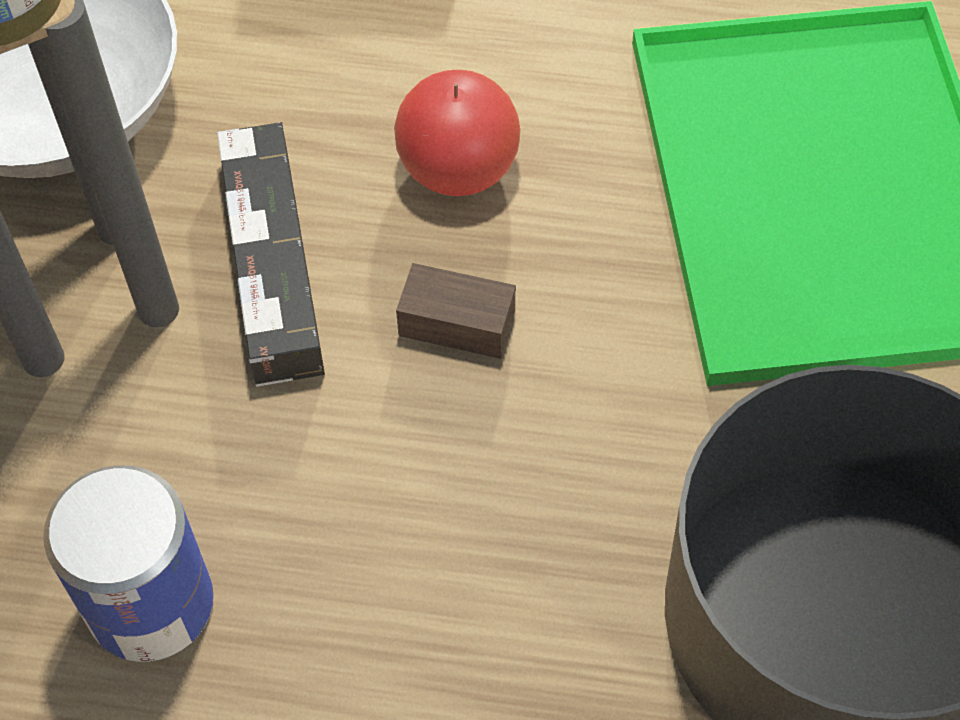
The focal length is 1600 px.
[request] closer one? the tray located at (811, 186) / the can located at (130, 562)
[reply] can
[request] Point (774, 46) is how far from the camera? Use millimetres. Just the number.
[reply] 1144
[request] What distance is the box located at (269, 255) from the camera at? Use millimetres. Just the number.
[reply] 1017
